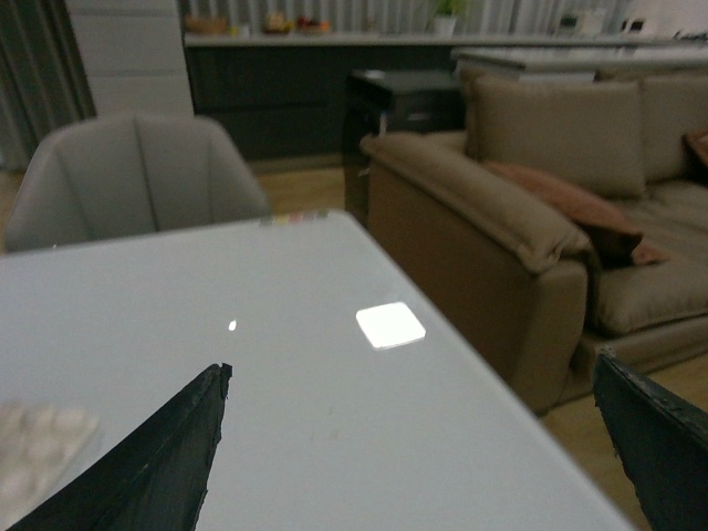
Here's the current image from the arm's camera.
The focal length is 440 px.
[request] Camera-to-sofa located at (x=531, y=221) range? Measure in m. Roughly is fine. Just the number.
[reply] 1.08
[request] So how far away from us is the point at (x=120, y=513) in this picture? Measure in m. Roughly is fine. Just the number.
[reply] 0.06
